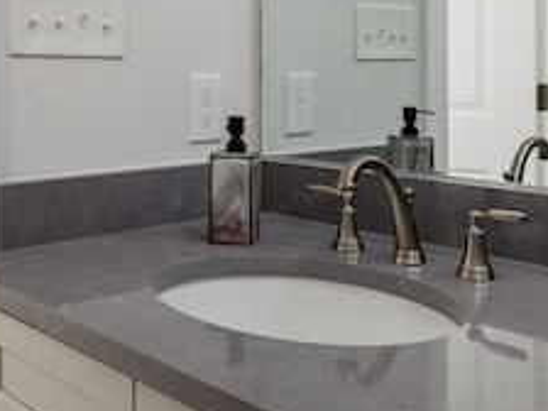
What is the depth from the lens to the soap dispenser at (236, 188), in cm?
128.7
